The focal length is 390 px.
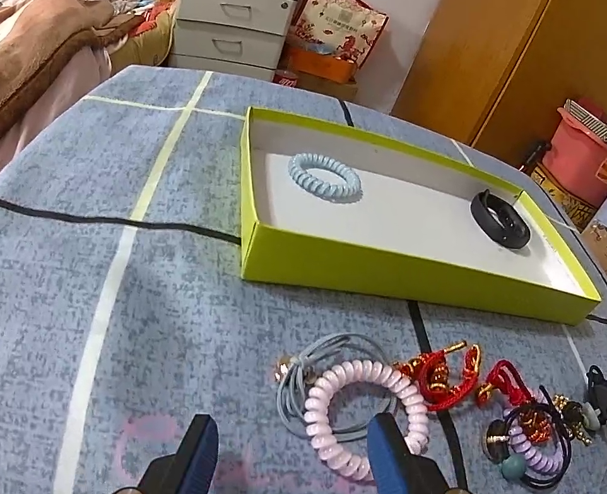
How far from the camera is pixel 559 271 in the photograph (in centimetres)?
29.3

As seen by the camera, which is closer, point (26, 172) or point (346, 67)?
point (26, 172)

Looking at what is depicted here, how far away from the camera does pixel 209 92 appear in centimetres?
36.2

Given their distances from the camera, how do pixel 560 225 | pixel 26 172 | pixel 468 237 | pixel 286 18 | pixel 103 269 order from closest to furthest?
pixel 103 269, pixel 26 172, pixel 468 237, pixel 560 225, pixel 286 18

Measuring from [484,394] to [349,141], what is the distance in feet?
0.696

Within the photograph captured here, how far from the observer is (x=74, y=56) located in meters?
0.570

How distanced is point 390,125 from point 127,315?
0.368 m

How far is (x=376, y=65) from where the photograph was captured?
1709 mm

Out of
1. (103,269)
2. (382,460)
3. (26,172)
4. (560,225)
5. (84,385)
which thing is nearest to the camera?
(382,460)

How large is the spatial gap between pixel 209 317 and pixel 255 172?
0.129 meters

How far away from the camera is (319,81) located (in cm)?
155.4

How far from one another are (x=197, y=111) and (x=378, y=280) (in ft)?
0.738

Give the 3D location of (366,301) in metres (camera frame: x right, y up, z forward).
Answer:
(0.033, -0.028, 0.201)

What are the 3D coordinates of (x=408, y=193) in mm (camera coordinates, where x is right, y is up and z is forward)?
(86, 46, 311)

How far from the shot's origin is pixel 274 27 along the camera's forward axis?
117.6 cm

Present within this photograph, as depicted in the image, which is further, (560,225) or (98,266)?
(560,225)

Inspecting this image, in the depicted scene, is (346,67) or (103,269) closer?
(103,269)

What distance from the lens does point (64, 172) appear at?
21.0cm

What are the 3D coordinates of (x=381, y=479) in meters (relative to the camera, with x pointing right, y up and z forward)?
(0.022, -0.063, 0.092)

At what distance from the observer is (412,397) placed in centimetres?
15.3

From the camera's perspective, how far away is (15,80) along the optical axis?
460mm

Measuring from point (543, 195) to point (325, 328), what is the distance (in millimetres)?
455

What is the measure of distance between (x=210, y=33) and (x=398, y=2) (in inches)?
35.36
